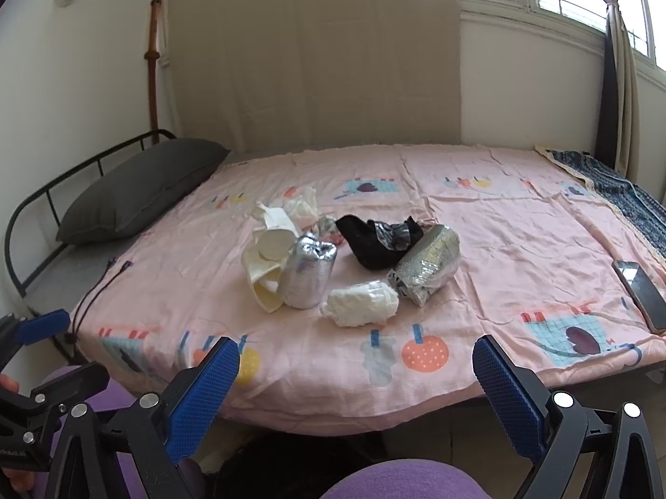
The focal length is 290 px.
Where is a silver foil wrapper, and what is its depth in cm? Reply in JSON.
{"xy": [429, 264], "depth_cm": 30.9}
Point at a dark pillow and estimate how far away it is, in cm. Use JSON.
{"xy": [124, 201], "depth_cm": 51.4}
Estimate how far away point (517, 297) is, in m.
0.314
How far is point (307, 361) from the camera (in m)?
0.268
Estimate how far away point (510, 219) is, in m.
0.473
